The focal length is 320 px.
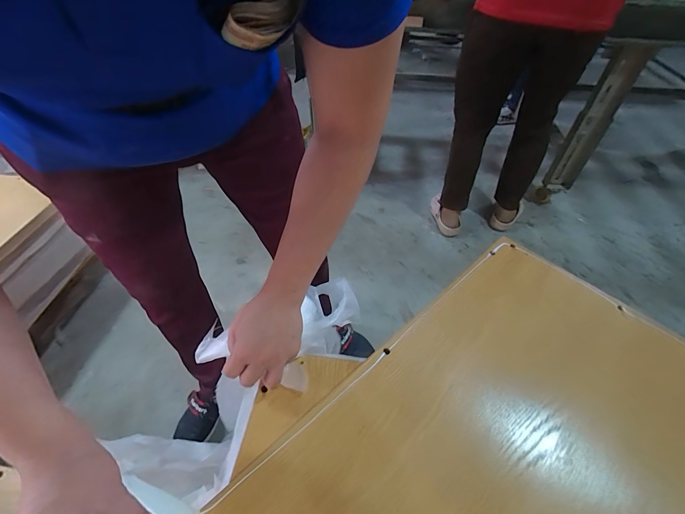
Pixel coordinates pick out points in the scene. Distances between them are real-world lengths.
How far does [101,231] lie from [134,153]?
183mm

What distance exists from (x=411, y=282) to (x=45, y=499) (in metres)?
1.040

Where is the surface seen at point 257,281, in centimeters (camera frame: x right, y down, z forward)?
(-30.3, 8.8, 113.9)

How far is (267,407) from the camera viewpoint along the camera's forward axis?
16.32 inches

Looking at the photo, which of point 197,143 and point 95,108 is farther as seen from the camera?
point 197,143

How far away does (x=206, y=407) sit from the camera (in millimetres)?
808

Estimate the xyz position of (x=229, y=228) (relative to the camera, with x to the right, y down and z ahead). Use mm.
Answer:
(-494, -123, 1398)

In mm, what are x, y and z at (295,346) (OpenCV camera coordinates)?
(-58, 111, 395)

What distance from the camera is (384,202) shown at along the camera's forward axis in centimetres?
142.6

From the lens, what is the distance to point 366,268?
1.209m

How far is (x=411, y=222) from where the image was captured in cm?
135.0

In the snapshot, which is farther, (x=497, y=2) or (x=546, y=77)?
(x=546, y=77)

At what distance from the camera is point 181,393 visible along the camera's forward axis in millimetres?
888

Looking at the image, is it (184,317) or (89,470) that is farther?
(184,317)

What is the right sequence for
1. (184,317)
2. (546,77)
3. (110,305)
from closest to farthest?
(184,317) → (546,77) → (110,305)

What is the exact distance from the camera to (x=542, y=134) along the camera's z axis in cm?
102.4

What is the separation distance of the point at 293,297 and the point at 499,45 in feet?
2.863

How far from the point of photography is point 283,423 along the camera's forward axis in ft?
1.305

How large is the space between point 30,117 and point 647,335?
0.772 metres

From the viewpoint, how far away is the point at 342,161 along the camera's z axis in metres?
0.330

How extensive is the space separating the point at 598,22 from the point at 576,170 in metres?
0.588

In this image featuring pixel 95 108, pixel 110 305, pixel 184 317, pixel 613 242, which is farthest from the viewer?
pixel 613 242

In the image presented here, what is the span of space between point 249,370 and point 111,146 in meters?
0.299
